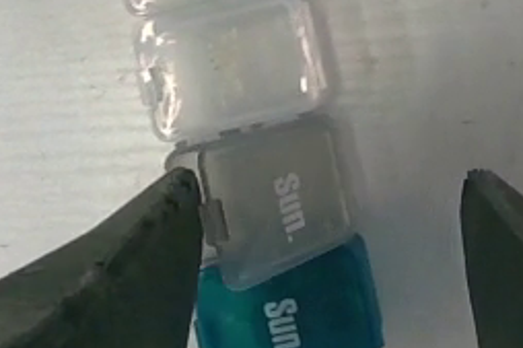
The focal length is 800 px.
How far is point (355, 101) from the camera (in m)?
0.195
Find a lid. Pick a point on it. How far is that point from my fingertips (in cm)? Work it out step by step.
Where the fingertips would meet: pixel (333, 187), depth ≈ 14.9 cm
Lid: pixel (235, 64), depth ≈ 17.9 cm
Forward = object depth − fingertip depth = 17.9 − 14.9 = 3.0 cm
Right of the fingertips ≈ -2.2 cm
Down from the fingertips ≈ -2.4 cm
Distance = √(forward² + right² + down²) = √(3.0² + (-2.2)² + (-2.4)²) = 4.4 cm
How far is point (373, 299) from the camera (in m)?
0.175
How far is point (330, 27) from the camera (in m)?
0.195
